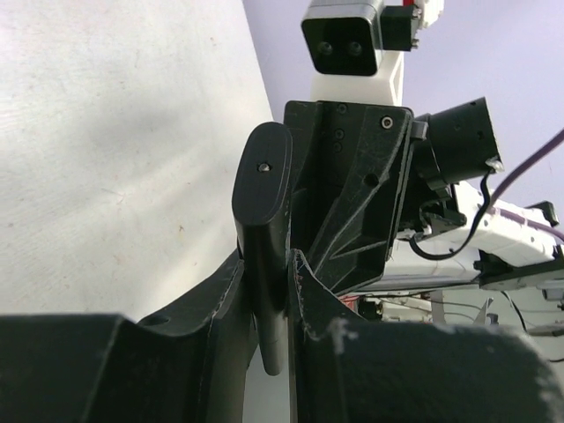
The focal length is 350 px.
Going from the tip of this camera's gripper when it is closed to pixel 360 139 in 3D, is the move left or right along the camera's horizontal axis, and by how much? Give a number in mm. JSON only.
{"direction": "right", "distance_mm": 48}

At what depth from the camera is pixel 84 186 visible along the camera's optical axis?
0.960ft

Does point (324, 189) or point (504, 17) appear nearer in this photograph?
point (324, 189)

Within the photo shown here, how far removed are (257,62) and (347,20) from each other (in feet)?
2.009

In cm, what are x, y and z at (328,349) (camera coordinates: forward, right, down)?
(3.4, 0.5, 1.3)

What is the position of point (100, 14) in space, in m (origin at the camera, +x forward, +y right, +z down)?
(0.329, -0.173, -0.193)

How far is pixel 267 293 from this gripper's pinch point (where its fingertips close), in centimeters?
3.6

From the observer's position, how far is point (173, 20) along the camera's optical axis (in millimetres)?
443

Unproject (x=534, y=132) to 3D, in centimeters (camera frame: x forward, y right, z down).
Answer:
(66.3, 49.2, -16.1)

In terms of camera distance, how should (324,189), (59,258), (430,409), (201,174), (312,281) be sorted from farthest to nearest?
1. (201,174)
2. (59,258)
3. (324,189)
4. (312,281)
5. (430,409)

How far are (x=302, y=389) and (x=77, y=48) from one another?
0.353 metres

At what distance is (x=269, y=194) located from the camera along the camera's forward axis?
0.306ft

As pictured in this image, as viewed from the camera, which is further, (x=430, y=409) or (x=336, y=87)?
(x=336, y=87)

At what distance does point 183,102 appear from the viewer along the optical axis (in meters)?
0.444

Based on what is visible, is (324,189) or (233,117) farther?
(233,117)

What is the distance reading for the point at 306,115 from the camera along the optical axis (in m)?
0.200

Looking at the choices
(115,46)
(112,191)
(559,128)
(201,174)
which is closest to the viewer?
(112,191)

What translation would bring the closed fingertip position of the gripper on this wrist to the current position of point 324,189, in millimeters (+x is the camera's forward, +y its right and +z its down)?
(62, 32, -33)

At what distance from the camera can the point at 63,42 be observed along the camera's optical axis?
290 mm

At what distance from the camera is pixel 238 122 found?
0.589 metres

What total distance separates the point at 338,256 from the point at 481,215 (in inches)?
9.08

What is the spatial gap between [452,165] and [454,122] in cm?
3.0

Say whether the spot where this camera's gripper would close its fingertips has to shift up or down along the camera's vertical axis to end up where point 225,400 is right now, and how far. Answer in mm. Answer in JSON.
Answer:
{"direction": "down", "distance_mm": 23}

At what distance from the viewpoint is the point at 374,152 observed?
0.590 ft

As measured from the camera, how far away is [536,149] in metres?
0.675

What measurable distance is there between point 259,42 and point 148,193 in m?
0.501

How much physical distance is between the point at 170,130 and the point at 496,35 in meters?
0.595
